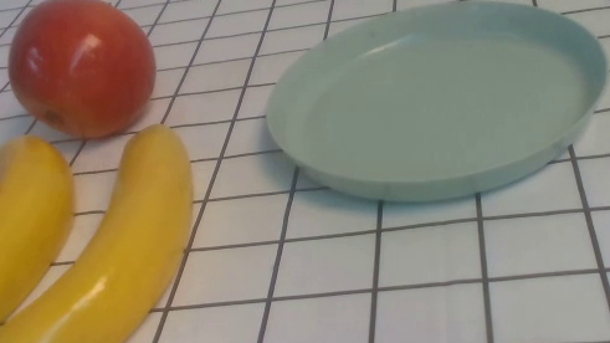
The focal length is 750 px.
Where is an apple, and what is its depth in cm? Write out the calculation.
Position in the image: (81, 57)
Endpoints: (52, 126), (112, 6)
Apparent span = √((112 − 52)² + (126 − 6)²) = 134 px
True span ≈ 9.0 cm
Depth = focal length × true span / apparent span = 750 × 9.0 / 134 = 50.4 cm
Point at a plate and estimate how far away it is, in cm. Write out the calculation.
Position in the image: (449, 100)
Endpoints: (270, 128), (607, 76)
Apparent span = √((607 − 270)² + (128 − 76)²) = 341 px
True span ≈ 20.6 cm
Depth = focal length × true span / apparent span = 750 × 20.6 / 341 = 45.3 cm
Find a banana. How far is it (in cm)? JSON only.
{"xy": [83, 317], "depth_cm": 33.8}
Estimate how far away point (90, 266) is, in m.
0.353
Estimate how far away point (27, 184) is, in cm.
43.5
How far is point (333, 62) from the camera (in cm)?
54.2
